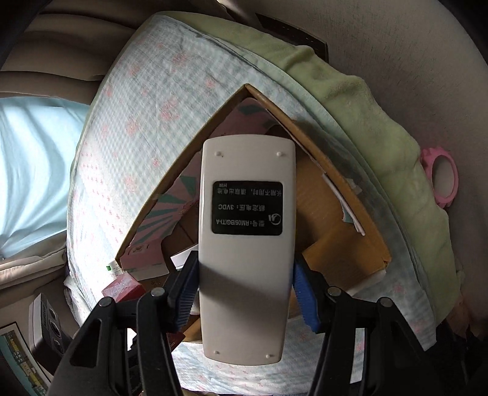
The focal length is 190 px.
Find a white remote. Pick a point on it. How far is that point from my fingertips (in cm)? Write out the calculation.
Where the fingertips would meet: pixel (246, 259), depth ≈ 12.9 cm
White remote: pixel (248, 187), depth ≈ 10.1 cm
Forward = object depth - fingertip depth = 10.1 - 12.9 = -2.8 cm
Right of the fingertips ≈ 0.1 cm
Down from the fingertips ≈ -4.8 cm
Straight-line distance = √(forward² + right² + down²) = √((-2.8)² + 0.1² + (-4.8)²) = 5.6 cm
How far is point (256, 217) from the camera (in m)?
0.100
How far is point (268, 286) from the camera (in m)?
0.100
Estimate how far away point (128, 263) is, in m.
0.260
